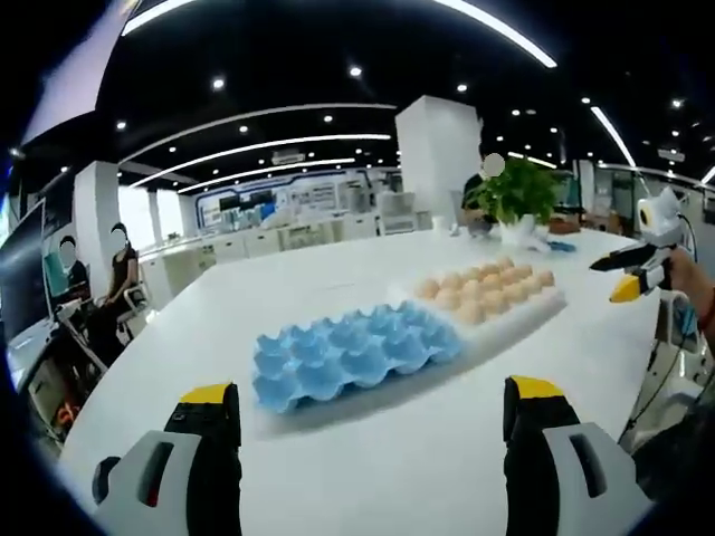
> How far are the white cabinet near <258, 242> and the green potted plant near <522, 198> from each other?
Approx. 103.4 inches
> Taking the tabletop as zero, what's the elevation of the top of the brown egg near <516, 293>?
Approx. 2.0 inches
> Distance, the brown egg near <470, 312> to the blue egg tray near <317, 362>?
Approx. 8.0 inches
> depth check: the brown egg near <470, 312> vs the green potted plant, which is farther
The green potted plant
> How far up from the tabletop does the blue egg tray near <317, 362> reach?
Approx. 1.6 inches
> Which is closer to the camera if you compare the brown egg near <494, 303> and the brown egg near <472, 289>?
The brown egg near <494, 303>
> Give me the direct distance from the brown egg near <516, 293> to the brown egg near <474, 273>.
Approx. 4.2 inches
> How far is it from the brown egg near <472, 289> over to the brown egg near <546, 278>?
Approx. 6.7 inches
